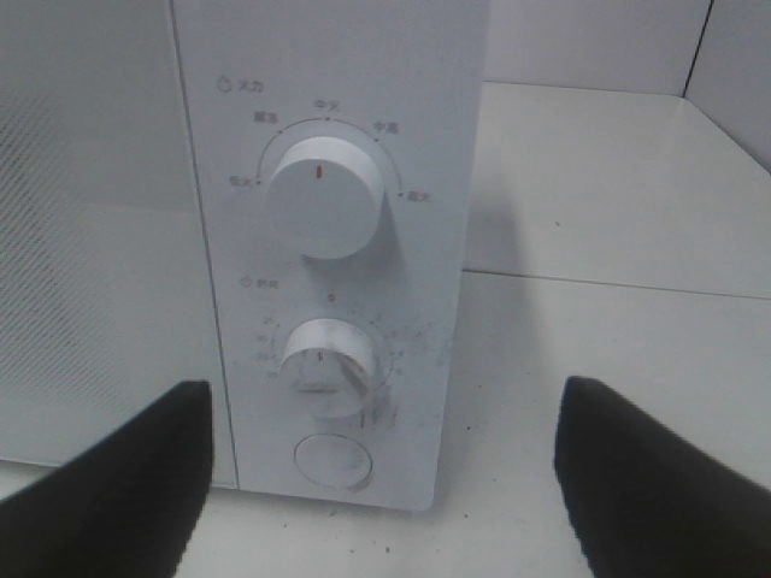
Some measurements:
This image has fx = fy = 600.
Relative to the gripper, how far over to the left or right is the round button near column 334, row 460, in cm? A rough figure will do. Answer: 2 centimeters left.
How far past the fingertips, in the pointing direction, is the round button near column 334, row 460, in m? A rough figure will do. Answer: 0.12 meters.
